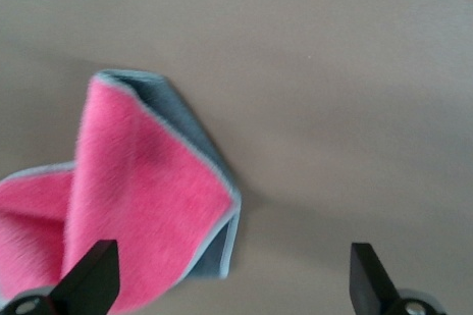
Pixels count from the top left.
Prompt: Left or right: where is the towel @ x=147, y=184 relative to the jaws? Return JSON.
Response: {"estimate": "left"}

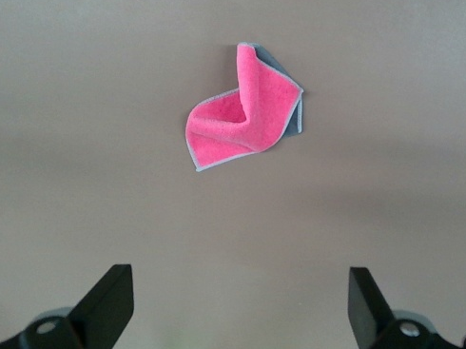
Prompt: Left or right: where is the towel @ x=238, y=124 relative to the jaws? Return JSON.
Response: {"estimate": "left"}

